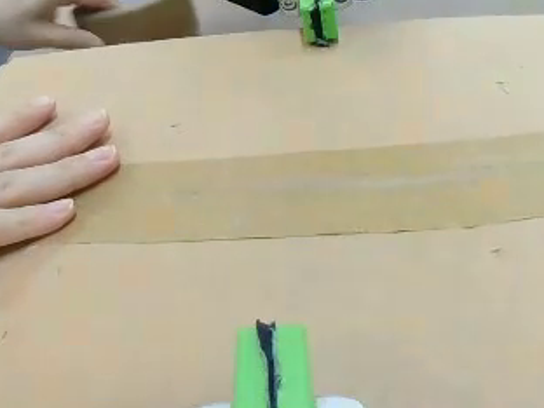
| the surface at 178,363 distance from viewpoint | 16.3 cm. |
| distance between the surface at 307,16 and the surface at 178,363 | 20.4 cm. |
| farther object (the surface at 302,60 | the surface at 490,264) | The surface at 302,60. |
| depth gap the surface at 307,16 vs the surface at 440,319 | 14.5 cm. |
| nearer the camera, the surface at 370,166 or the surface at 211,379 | The surface at 211,379. |
